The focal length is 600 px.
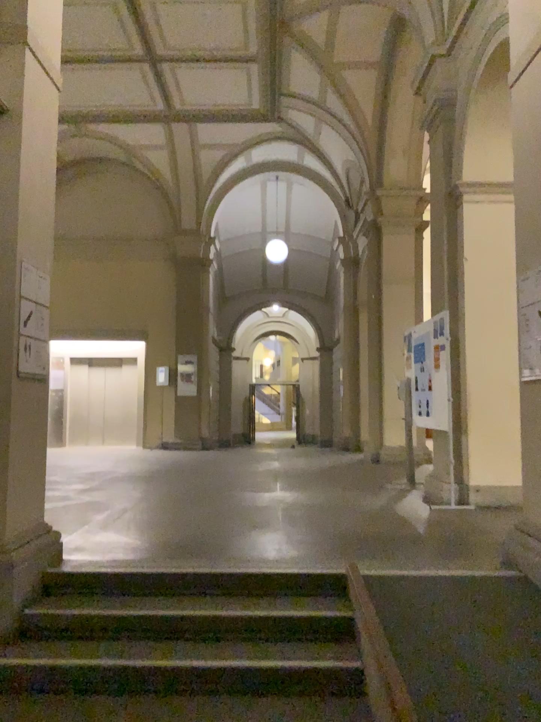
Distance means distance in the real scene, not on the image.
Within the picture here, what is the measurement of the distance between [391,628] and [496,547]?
144 centimetres

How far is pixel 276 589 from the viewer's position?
3.59 meters

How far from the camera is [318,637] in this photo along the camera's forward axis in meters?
3.23

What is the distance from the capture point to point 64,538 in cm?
450

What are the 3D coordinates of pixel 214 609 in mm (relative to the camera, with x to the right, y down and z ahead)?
(-317, 1469, 3457)

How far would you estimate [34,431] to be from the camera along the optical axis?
3.50m

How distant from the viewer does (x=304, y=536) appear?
15.5 feet

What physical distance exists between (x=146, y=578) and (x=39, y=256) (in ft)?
6.63

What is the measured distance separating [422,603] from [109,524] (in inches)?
107

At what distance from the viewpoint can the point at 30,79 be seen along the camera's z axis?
3.60 m

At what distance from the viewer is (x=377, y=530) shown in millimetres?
4895

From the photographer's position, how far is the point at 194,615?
340 cm

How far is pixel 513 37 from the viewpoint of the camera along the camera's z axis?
3859mm

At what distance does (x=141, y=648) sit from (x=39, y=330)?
72.8 inches

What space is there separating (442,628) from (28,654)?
6.62ft

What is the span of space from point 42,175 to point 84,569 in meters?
2.43

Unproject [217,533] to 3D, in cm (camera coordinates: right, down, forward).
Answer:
(-41, 142, 477)

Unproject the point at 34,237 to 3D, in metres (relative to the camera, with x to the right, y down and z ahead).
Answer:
(-1.37, -0.67, 3.49)
